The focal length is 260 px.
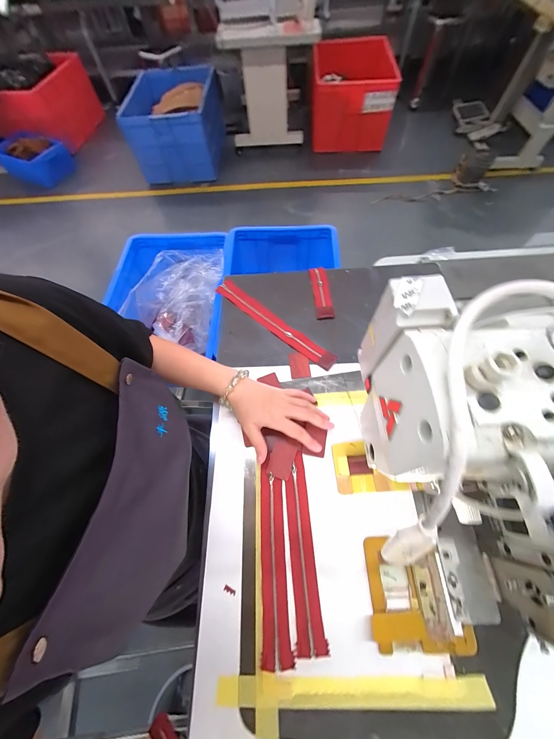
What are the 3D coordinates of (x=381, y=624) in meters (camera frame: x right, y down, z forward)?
(0.124, 0.301, 0.311)

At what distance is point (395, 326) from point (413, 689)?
39.7cm

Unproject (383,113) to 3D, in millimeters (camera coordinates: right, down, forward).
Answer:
(779, -1874, 1922)

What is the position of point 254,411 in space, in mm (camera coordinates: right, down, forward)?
(-33, 60, 381)

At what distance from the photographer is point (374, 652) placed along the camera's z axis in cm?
30.4

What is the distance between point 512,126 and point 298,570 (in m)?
2.94

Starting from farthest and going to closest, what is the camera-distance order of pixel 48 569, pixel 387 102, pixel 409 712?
pixel 387 102 > pixel 409 712 > pixel 48 569

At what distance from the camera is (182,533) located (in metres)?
0.32

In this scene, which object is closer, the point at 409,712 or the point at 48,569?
the point at 48,569

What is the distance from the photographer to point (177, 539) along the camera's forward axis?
1.028ft

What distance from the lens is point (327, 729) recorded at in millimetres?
279

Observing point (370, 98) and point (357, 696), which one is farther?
point (370, 98)

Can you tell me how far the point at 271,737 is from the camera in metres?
0.28

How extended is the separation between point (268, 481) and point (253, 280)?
0.41 m

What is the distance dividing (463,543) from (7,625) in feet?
1.48

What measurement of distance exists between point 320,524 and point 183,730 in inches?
19.74

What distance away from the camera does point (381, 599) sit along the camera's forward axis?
317 mm

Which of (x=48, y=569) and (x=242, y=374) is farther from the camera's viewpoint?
(x=242, y=374)

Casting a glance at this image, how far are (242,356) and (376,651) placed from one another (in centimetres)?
43.4

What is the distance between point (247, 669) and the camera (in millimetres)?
303

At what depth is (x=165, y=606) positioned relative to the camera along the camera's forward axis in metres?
0.43

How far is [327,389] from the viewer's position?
0.45 m

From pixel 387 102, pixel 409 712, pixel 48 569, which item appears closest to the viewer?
pixel 48 569
